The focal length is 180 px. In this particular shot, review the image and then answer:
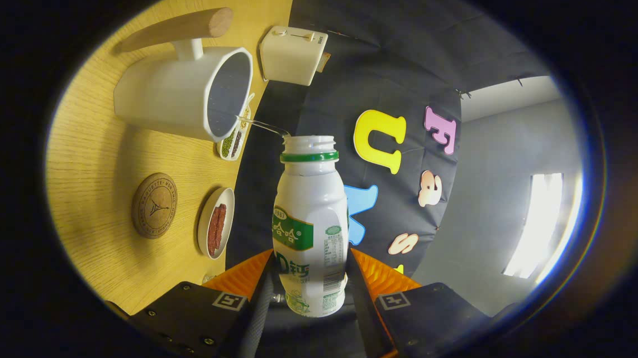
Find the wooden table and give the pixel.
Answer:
[98,156]

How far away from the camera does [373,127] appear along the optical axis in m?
0.90

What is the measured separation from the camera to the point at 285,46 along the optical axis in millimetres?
364

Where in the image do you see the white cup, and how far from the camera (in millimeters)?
(182, 91), 67 millimeters

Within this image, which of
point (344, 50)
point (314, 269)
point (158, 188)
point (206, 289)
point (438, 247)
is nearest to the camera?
point (206, 289)

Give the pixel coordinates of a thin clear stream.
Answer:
(262, 125)

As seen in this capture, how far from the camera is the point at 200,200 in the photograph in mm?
332

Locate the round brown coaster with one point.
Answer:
(154, 204)

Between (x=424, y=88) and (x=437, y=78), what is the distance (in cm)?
24.9

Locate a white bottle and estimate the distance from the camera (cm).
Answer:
(310, 222), 10.1 cm

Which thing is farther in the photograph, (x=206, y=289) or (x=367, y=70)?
(x=367, y=70)

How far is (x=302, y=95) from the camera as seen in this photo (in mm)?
800

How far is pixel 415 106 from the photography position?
963 mm

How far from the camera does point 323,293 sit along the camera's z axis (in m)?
0.11

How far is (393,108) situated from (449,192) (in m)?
0.78

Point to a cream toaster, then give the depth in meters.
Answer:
(292, 54), 0.404 meters

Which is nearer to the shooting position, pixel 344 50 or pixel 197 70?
pixel 197 70

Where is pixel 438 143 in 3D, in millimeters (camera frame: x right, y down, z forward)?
(809, -279, 1025)

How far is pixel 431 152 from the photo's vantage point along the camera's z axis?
39.60 inches

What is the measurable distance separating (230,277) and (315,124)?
32.33 inches

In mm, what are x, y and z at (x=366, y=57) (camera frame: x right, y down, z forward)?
(299, -857, 854)

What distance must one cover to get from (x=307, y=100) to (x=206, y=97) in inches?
32.72

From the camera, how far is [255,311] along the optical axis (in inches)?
2.45
